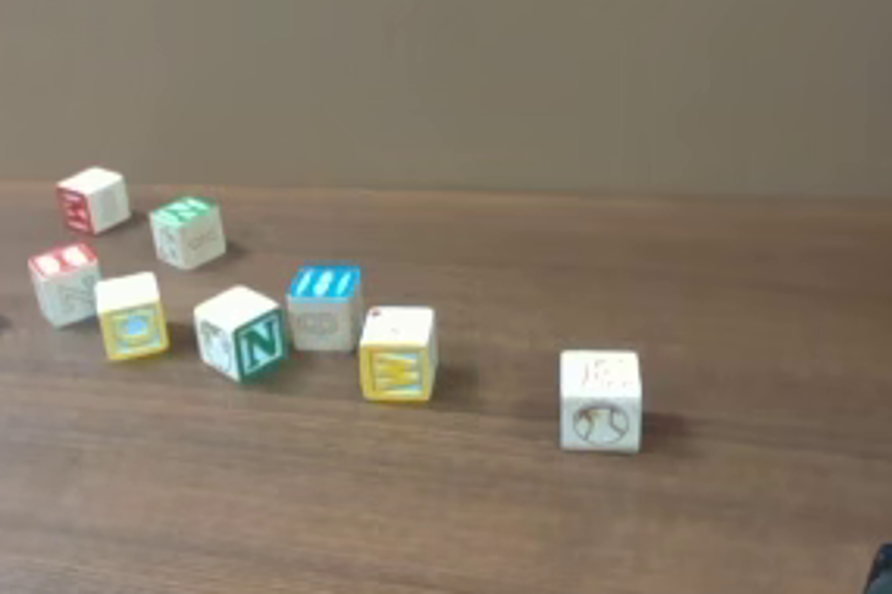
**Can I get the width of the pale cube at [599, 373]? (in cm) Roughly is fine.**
~3 cm.

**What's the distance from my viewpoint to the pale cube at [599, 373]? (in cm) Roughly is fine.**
~40 cm.

